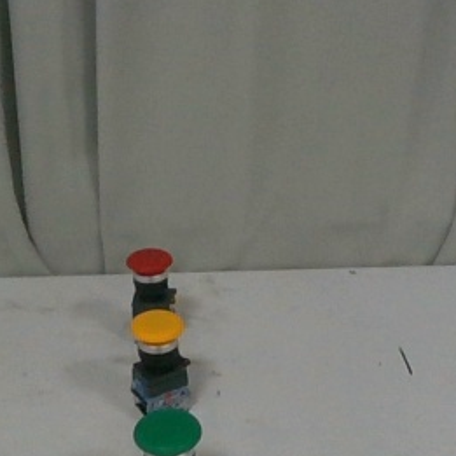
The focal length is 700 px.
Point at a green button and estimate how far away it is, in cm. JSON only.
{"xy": [166, 432], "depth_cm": 38.4}
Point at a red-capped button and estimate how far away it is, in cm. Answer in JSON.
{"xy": [147, 261], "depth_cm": 56.8}
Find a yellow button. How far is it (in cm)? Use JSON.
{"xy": [159, 325], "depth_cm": 48.2}
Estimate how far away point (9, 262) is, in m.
0.693
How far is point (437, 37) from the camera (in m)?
0.563
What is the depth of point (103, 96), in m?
0.578
